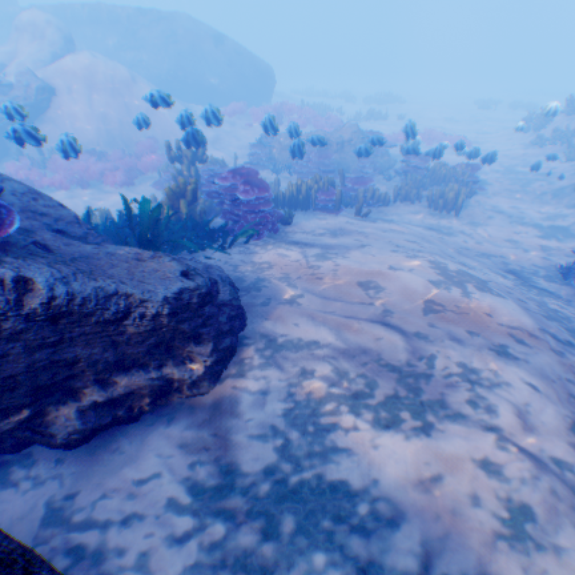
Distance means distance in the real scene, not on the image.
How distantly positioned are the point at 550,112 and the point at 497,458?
18314mm

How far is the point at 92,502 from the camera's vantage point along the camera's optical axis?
3.35 metres

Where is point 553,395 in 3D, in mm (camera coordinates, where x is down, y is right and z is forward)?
(1126, 2755, 4314)

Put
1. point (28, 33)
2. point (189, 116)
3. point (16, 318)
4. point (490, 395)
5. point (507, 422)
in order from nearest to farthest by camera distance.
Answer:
point (16, 318), point (507, 422), point (490, 395), point (189, 116), point (28, 33)

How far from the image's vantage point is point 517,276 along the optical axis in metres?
9.21

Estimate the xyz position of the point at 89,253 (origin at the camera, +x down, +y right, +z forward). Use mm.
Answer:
(-349, -2053, 4507)

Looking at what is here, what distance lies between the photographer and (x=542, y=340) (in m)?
5.42

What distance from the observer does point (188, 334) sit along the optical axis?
419cm

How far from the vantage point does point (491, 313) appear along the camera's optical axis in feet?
18.3

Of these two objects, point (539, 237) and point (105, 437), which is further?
point (539, 237)

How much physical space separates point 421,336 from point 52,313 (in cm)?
375

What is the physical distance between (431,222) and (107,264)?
1062 cm

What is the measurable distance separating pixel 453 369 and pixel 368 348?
3.00 ft

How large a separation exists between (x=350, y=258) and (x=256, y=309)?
219 cm

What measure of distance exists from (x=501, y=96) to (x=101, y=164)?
49.4 m

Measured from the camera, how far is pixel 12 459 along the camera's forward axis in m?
3.83

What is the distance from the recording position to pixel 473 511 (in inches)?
121

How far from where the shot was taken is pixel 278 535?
9.67ft

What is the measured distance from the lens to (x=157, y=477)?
11.3 ft

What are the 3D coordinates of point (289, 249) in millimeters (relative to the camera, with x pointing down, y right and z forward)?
(-666, 47, 7573)

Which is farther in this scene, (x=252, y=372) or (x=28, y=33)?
(x=28, y=33)

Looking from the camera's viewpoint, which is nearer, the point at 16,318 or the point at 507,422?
the point at 16,318

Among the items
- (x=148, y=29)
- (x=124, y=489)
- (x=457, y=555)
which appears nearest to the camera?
(x=457, y=555)
